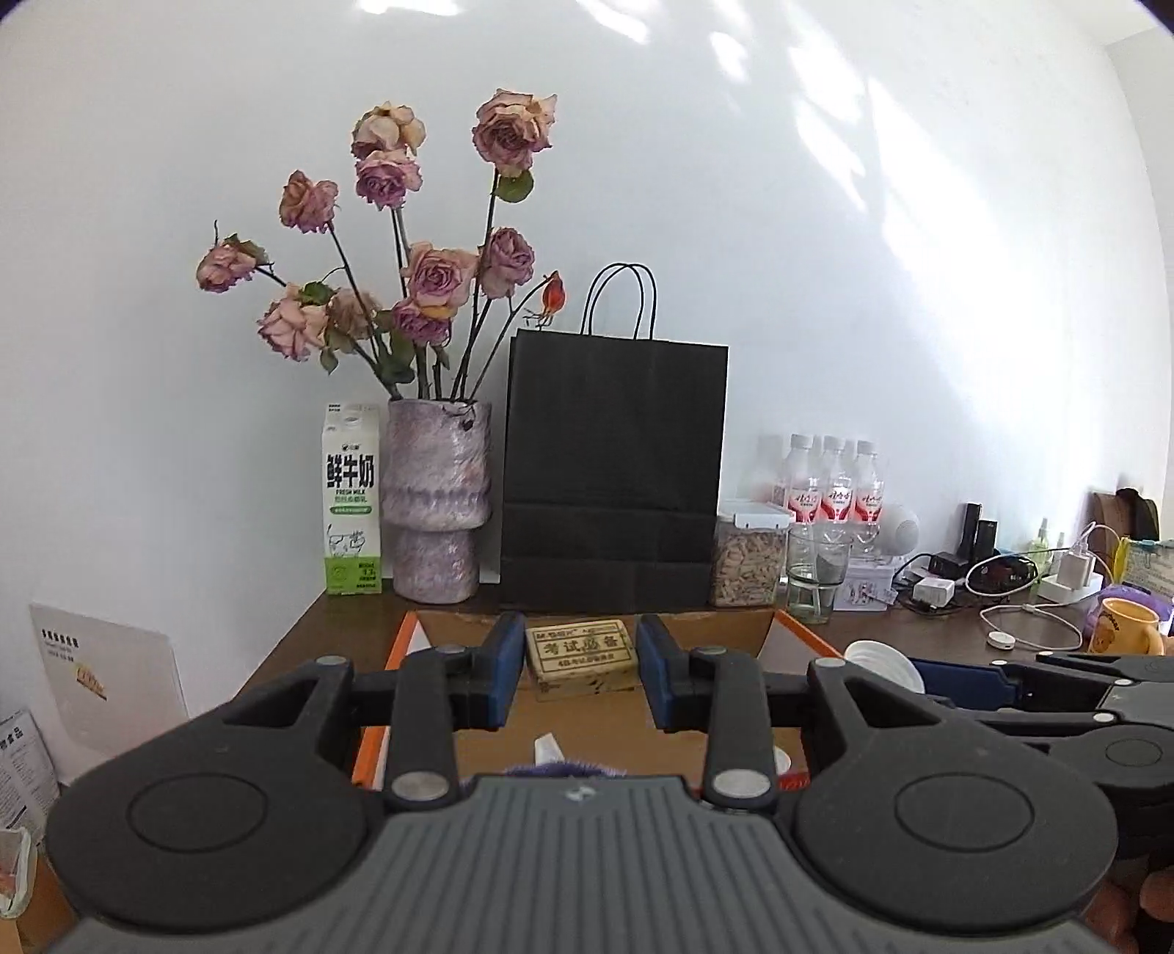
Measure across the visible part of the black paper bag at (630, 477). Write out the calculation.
Physical size ≈ 25.5 cm
Edge pixels: (503, 469), (719, 484)
Size in pixels = √((719 - 503)² + (484 - 469)²) = 217 px
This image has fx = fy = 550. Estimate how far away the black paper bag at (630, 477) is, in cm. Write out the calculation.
Distance from the camera = focal length · physical size / size in pixels = 550 · 25.5 / 217 = 64.6 cm
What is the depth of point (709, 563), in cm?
66.5
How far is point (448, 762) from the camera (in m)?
0.064
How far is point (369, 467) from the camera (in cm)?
62.5
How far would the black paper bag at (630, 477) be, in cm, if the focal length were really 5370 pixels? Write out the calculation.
Distance from the camera = focal length · physical size / size in pixels = 5370 · 25.5 / 217 = 631.0 cm
